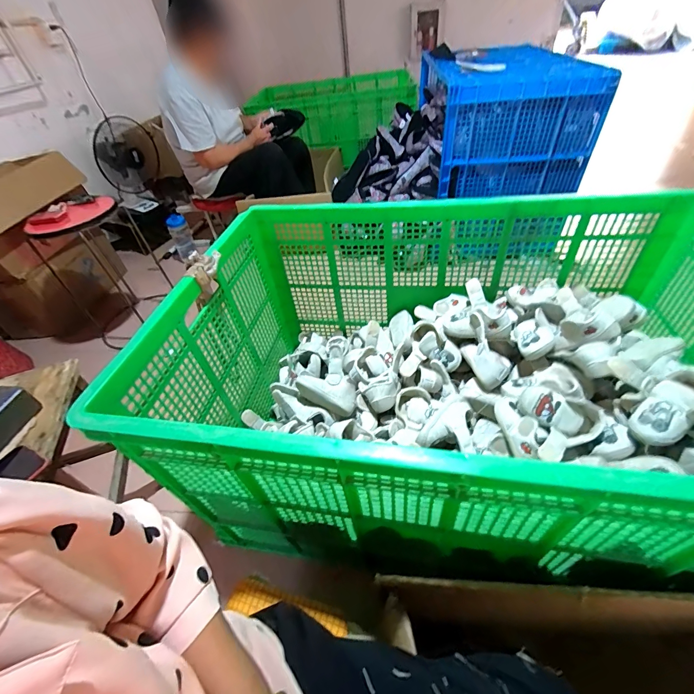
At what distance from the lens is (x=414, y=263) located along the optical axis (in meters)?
0.90

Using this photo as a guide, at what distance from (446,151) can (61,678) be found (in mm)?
1427

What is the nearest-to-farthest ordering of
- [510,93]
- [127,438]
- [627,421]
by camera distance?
[127,438] < [627,421] < [510,93]

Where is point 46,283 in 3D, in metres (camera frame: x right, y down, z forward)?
(-1.236, -0.263, 1.417)

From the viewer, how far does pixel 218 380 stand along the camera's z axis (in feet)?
2.57

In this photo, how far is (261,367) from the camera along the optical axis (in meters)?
0.98

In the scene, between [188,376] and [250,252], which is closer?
[188,376]

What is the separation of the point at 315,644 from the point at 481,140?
1.42 m

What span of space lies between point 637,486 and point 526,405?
12.94 inches

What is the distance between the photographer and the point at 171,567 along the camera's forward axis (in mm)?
333

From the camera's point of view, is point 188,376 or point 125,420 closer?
point 125,420

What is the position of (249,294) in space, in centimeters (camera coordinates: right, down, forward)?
(-25.8, -13.9, 90.8)

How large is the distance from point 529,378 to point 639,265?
410mm

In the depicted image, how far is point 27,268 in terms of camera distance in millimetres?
1449

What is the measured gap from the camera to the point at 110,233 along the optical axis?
1.92m

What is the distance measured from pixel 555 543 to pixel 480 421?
0.31 m

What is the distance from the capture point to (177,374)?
2.127 ft

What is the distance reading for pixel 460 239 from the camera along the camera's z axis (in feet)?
2.74

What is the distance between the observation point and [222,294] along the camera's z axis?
0.78m

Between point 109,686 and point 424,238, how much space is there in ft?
2.85

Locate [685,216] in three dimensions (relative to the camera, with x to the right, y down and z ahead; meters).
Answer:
(0.708, -0.274, 0.720)

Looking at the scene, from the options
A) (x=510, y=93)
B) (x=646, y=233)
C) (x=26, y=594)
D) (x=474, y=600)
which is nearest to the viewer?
(x=26, y=594)

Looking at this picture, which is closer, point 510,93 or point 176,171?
point 510,93
